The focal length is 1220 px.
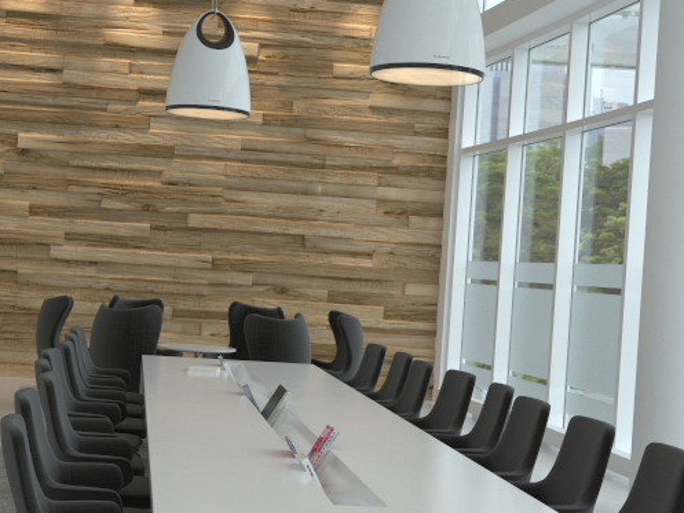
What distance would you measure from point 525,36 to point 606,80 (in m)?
1.94

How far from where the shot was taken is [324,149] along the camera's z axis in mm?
15431

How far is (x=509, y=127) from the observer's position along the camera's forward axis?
13891 mm

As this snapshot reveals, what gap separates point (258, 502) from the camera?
14.2 feet

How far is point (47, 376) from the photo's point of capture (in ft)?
19.5

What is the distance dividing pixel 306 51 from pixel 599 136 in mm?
4792

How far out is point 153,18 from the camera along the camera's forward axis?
1518 centimetres

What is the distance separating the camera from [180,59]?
12.2 m

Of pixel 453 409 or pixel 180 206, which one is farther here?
pixel 180 206

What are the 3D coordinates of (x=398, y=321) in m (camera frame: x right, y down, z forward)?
(0.71, 0.82, 15.58)

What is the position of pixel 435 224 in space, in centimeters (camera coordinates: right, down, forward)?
(119, -40, 1564)

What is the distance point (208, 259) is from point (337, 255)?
1.64 m

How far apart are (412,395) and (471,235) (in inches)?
270

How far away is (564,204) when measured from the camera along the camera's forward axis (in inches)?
486

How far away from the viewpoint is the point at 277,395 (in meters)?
7.58

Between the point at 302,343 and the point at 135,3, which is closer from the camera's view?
the point at 302,343

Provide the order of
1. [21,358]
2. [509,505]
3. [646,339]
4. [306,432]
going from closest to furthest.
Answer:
[509,505] < [306,432] < [646,339] < [21,358]

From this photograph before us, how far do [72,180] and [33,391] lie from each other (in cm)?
997

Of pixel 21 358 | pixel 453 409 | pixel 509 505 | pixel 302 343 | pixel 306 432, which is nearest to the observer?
pixel 509 505

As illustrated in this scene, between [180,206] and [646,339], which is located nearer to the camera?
[646,339]

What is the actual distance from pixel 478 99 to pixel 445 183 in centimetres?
114

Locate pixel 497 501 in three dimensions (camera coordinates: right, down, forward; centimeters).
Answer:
(59, 94, 470)

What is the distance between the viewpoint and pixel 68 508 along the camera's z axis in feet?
15.2
